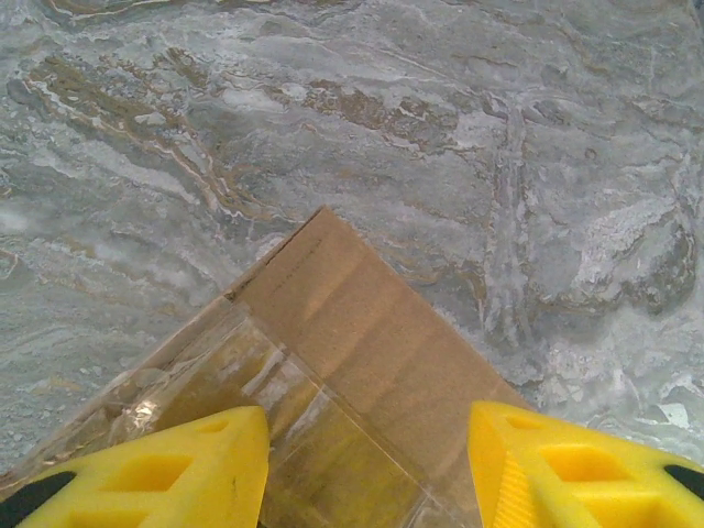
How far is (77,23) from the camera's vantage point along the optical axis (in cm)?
25.2

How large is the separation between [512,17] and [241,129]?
10.67 inches

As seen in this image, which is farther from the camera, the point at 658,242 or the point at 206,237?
the point at 658,242

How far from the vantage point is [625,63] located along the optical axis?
1.391 feet

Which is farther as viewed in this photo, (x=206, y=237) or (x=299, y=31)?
(x=299, y=31)

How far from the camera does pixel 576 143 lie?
379mm

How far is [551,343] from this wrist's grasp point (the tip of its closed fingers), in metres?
0.281

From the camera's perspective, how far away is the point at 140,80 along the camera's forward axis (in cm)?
25.8

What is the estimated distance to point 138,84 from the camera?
25.8 centimetres

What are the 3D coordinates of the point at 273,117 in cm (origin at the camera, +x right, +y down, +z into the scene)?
(-5.5, -9.7, 28.4)

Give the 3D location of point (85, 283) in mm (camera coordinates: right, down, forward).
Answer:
(-146, 10, 230)

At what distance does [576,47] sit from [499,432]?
44.2 centimetres

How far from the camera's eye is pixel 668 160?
0.420m

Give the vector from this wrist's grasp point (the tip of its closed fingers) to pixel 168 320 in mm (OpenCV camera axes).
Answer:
(-107, -4, 148)

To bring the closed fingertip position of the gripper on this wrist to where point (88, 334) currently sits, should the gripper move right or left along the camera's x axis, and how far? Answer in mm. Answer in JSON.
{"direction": "left", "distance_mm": 144}

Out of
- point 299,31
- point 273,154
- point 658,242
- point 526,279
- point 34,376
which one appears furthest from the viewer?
point 658,242

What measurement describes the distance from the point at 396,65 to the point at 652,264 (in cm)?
28.7

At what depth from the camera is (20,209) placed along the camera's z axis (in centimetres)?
22.5

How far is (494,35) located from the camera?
1.208 feet

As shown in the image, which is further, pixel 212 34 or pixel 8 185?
pixel 212 34

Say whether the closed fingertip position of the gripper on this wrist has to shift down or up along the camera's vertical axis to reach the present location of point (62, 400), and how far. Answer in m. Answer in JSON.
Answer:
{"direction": "down", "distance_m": 0.034}

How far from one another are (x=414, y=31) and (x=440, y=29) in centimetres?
2.6

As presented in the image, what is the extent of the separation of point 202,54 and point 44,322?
0.185m

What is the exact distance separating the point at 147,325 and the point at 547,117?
1.151 feet

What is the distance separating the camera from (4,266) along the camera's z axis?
0.717 ft

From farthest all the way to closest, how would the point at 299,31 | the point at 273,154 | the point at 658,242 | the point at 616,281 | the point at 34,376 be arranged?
the point at 658,242
the point at 616,281
the point at 299,31
the point at 273,154
the point at 34,376

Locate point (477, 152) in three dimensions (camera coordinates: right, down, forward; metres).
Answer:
(0.095, -0.088, 0.339)
